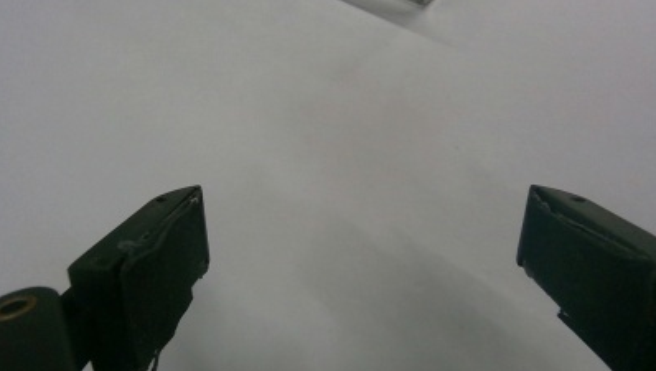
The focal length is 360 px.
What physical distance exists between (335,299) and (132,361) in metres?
0.077

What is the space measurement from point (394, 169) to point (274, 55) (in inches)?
3.45

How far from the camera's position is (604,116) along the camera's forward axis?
159 mm

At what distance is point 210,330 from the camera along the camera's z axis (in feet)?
0.417

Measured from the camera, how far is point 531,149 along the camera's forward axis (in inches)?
6.02

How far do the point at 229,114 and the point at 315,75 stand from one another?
0.151ft

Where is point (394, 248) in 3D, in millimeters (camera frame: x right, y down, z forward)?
(26, 24, 137)

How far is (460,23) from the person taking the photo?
18.8cm

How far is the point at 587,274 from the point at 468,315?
6.1 cm

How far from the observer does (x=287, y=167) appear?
15.4 centimetres

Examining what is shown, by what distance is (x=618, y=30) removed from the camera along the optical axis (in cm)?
18.2

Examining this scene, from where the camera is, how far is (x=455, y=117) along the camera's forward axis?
162 millimetres

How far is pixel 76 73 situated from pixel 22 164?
5.4 centimetres

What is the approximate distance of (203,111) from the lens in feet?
0.555

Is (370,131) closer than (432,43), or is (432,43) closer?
(370,131)

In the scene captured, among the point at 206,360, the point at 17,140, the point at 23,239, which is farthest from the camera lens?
the point at 17,140

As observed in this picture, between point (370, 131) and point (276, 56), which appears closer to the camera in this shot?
point (370, 131)

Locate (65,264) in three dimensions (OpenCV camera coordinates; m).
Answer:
(-0.102, 0.031, 0.140)

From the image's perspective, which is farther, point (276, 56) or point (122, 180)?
point (276, 56)

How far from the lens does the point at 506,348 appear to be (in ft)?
0.396

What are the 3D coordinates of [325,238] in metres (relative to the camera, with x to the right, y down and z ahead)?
(-0.001, 0.020, 0.140)

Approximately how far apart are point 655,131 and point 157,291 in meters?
0.201

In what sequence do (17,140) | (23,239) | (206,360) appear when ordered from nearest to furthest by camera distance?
(206,360)
(23,239)
(17,140)
